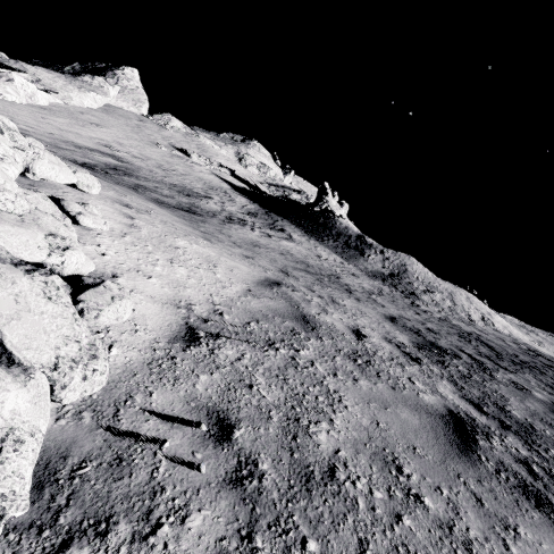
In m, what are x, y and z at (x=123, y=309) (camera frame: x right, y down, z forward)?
(-1.28, 0.27, 3.11)

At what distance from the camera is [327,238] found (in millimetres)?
28490

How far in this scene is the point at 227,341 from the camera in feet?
12.9

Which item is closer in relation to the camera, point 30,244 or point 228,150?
point 30,244

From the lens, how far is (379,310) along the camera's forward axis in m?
10.2

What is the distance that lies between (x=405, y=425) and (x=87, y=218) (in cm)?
402

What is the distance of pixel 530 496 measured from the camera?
10.2 ft

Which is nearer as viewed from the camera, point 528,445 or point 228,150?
point 528,445

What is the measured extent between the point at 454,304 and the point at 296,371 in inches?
944

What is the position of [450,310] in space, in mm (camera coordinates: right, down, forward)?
(10618, 2065, 21664)

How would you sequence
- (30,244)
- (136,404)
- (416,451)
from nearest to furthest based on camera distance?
(136,404)
(30,244)
(416,451)

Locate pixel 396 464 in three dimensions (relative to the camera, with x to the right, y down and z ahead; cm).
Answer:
(97, 151, 287)

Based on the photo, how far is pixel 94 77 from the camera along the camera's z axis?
39837mm

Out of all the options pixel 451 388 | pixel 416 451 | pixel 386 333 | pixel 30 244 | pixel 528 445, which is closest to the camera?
pixel 30 244

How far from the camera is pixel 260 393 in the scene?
3174 millimetres

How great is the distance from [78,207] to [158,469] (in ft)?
10.8

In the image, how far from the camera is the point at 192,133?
50.2 meters

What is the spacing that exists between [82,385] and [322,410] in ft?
6.53

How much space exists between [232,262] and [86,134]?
24.4m

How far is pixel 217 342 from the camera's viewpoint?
3.82m

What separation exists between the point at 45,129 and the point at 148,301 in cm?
2304

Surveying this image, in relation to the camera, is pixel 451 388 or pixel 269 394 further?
pixel 451 388

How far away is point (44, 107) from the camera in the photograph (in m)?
27.1
